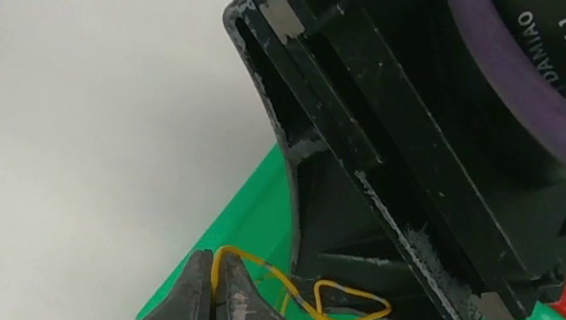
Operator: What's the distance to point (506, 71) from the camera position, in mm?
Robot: Looks like 101 mm.
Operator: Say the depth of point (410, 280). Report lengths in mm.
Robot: The camera is 156 mm from point (410, 280).
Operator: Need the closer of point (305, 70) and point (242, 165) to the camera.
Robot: Should be point (305, 70).
